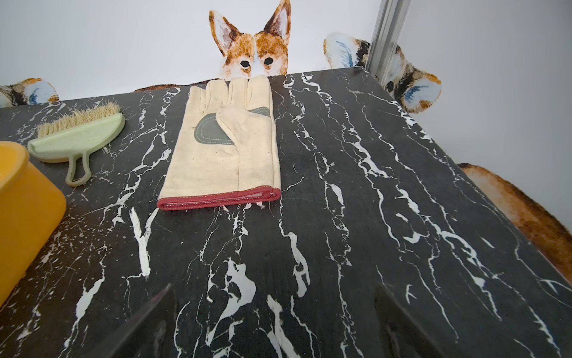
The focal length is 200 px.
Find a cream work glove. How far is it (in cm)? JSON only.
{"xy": [226, 149], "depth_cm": 25.5}
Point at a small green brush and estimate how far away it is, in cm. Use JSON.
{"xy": [77, 140], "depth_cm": 28.3}
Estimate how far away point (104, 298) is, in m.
0.16
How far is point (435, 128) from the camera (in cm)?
32.2
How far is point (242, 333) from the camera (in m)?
0.15
